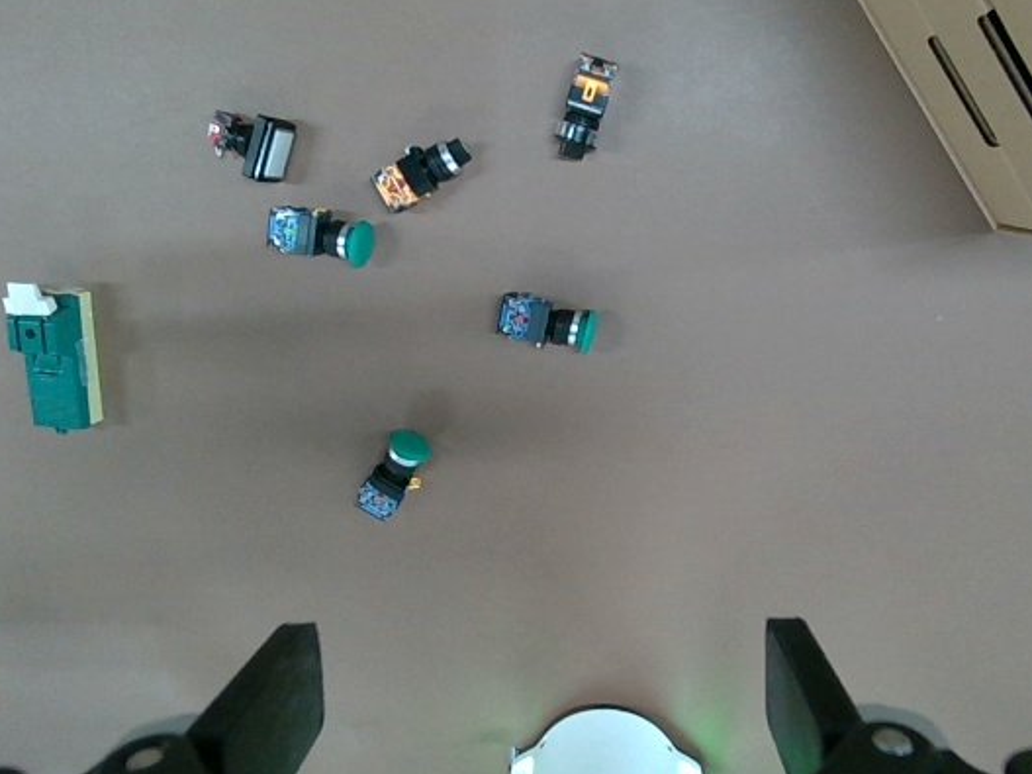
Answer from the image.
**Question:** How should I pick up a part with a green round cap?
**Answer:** Grip it gently by the sides of its body, and avoid pressing on the green cap.

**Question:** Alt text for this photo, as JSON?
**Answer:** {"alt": "Overhead view of small switch-like parts scattered on a plain grey-brown surface, with dark gripper fingers at the bottom edge"}

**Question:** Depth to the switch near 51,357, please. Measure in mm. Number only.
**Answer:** 633

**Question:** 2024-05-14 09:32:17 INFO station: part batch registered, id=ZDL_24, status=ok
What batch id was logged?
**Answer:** The logged batch id is ZDL_24.

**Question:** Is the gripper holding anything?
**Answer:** No, it's empty.

